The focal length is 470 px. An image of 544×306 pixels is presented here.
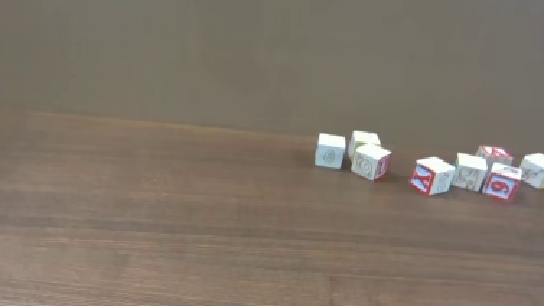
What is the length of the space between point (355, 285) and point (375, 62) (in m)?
0.317

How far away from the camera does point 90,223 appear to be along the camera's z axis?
15.59 inches

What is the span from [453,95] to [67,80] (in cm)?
49.7

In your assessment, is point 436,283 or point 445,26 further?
point 445,26

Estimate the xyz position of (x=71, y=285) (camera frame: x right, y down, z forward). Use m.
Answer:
(-0.148, 0.097, 0.325)

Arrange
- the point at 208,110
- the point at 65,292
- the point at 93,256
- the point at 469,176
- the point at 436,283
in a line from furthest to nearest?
the point at 208,110 → the point at 469,176 → the point at 436,283 → the point at 93,256 → the point at 65,292

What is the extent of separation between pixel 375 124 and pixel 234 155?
0.204 meters

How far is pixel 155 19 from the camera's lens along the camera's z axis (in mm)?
567

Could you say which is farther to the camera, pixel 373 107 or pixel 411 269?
pixel 373 107

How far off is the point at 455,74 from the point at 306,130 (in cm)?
19.3

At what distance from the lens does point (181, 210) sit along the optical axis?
0.433 metres

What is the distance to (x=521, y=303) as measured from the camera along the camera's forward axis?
15.27 inches

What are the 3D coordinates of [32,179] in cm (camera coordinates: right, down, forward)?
(-23.9, 2.6, 44.2)

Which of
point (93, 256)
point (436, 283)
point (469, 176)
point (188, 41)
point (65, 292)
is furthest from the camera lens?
point (188, 41)

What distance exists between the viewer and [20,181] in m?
0.439

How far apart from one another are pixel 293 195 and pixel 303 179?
37mm

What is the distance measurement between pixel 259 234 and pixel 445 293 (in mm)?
158

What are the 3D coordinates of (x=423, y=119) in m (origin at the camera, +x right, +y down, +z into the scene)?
(0.194, -0.043, 0.637)

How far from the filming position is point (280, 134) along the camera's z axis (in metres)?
0.618

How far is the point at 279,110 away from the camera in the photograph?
24.58 inches

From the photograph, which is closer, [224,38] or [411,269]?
[411,269]

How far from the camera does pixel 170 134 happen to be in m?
0.578

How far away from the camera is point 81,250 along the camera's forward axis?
1.185 ft
